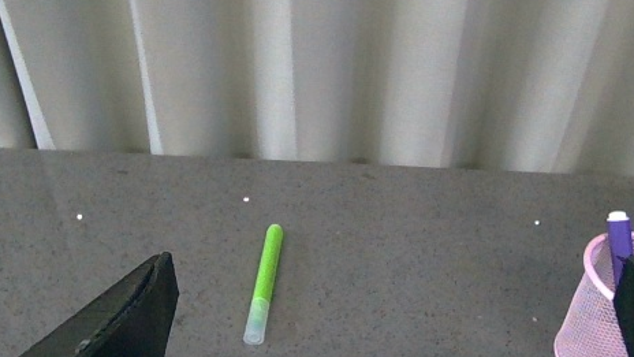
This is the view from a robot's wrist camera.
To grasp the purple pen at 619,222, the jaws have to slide right.
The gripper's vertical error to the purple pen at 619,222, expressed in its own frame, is 157 mm down.
